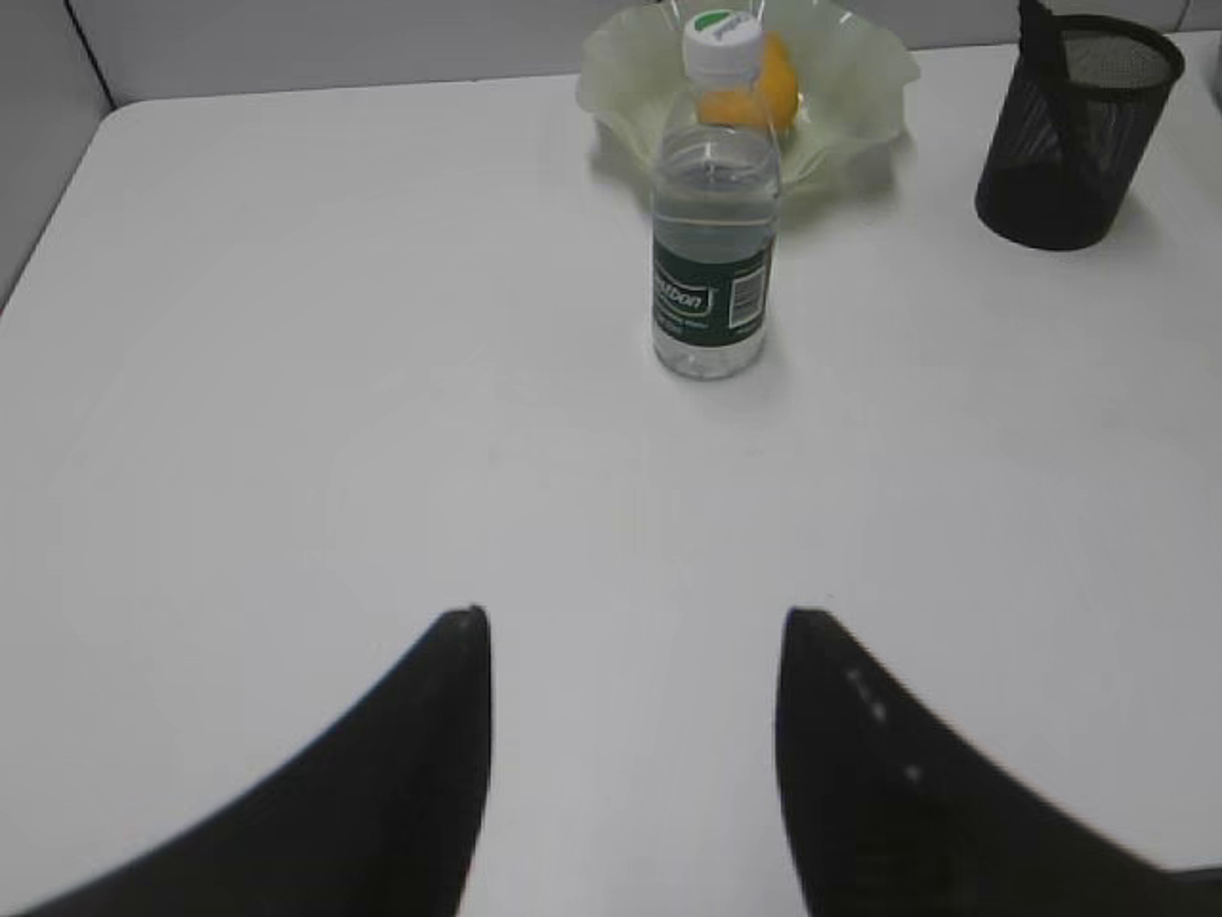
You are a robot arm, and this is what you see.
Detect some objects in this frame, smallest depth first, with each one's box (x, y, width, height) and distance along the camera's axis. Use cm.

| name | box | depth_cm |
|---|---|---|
| clear plastic water bottle | [653, 11, 126, 367] | 40.0 |
| black mesh pen holder | [976, 8, 208, 242] | 47.9 |
| orange fruit | [699, 32, 101, 100] | 59.3 |
| pale green bowl | [577, 0, 343, 191] | 62.1 |

